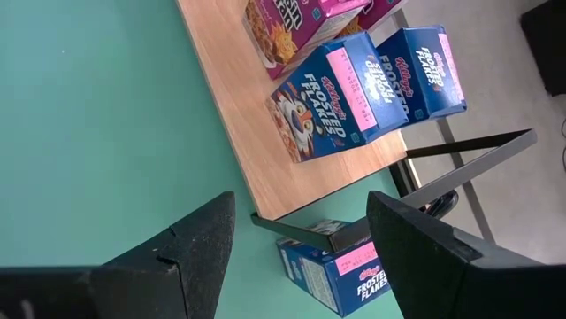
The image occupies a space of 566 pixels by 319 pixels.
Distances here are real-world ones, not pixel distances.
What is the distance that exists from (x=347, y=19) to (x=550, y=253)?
235.4 centimetres

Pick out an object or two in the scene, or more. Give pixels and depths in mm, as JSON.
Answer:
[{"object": "blue box", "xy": [336, 269], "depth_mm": 229}]

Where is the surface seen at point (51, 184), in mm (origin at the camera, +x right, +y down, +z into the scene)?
(-218, 23, 267)

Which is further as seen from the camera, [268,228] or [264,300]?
[264,300]

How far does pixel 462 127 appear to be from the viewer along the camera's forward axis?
167.8 centimetres

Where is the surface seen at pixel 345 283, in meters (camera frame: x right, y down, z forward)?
(0.049, 0.098, 0.230)

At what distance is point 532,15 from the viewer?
1.935 m

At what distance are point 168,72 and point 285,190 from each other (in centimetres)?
18.2

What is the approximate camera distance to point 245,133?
293 mm

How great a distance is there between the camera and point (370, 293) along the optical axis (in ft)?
0.776

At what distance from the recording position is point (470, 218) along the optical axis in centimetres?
160.9

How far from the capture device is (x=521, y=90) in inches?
75.05

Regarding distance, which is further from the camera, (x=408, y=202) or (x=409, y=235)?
(x=408, y=202)

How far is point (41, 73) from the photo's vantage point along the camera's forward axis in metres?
0.273

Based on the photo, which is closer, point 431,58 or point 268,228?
point 431,58

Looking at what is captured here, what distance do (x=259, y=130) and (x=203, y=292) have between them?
23.2 centimetres

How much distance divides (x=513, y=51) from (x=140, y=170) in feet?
8.116

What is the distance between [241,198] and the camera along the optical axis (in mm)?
330
